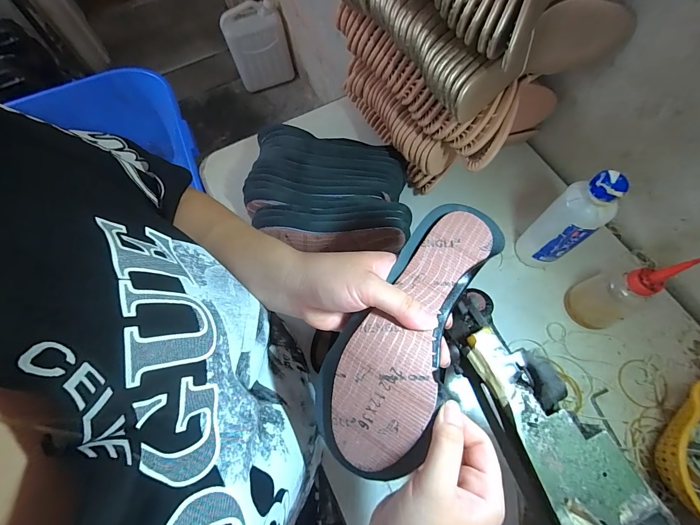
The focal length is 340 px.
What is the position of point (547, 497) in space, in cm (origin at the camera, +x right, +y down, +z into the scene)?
(14.1, 16.8, 24.2)

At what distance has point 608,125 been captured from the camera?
433mm

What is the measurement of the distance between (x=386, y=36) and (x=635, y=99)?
30.3 centimetres

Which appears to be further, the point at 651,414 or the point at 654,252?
the point at 654,252

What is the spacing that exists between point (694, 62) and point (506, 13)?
22.3cm

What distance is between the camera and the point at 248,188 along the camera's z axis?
1.656 feet

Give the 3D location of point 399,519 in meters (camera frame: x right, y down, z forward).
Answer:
(0.030, 0.158, 0.209)

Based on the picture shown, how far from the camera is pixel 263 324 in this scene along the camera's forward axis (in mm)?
306

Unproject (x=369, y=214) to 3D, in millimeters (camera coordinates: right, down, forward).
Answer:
(26, -66, 468)

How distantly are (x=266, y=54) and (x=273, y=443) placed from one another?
5.527 feet

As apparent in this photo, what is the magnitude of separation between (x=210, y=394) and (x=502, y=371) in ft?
0.717

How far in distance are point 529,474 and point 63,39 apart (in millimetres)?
2008

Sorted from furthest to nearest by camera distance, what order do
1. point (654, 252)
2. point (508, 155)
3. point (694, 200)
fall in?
point (508, 155)
point (654, 252)
point (694, 200)

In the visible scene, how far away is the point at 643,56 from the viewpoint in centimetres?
37.5

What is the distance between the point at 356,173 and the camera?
1.624 ft

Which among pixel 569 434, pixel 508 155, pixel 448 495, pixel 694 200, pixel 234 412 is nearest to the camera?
pixel 448 495

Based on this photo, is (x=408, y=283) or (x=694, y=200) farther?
(x=694, y=200)

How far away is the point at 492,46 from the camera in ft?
0.996

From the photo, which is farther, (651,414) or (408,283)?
(651,414)

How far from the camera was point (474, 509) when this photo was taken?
214mm

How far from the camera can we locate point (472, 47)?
0.323 meters

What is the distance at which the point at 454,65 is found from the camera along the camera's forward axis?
1.105 ft

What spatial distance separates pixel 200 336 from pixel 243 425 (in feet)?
0.223
